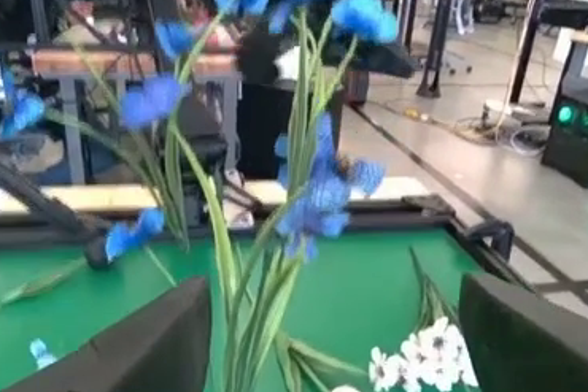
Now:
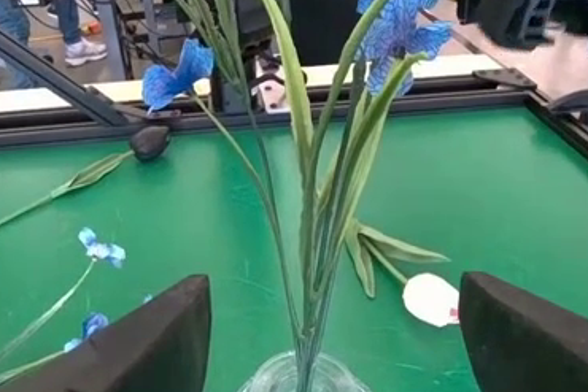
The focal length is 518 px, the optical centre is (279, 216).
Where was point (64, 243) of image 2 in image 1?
[12, 353]
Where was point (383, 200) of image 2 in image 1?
[315, 315]
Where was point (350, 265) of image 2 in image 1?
[280, 376]
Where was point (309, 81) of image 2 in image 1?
[258, 197]
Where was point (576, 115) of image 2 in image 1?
[487, 241]
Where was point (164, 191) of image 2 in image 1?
[113, 300]
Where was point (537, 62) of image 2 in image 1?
[473, 174]
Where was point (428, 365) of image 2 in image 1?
out of view
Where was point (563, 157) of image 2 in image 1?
hidden
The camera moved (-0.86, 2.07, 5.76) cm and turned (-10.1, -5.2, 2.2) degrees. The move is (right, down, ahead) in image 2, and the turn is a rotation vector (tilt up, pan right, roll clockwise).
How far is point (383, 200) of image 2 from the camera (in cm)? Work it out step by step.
In image 1: (315, 315)
Lens distortion: small
Without the rotation = (315, 315) rotated by (10.1, 5.2, -2.2) degrees = (364, 221)
Disparity in y = 221 - 200 = 21 px
Pixels from centre = 221 - 216 = 5 px
Depth = (focal length * move down - pixels from centre * move ahead) / disparity = (518 * 2.07 - 5 * 5.76) / 21 = (1072.26 - 28.8) / 21 = 1043.46 / 21 = 49.7 cm
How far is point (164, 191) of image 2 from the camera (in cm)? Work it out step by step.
In image 1: (113, 300)
Lens distortion: small
Without the rotation = (113, 300) rotated by (10.1, 5.2, -2.2) degrees = (167, 212)
Disparity in y = 212 - 191 = 21 px
Pixels from centre = 212 - 216 = -4 px
Depth = (focal length * move down - pixels from centre * move ahead) / disparity = (518 * 2.07 - (-4) * 5.76) / 21 = (1072.26 - (-23.04)) / 21 = 1095.3 / 21 = 52.2 cm
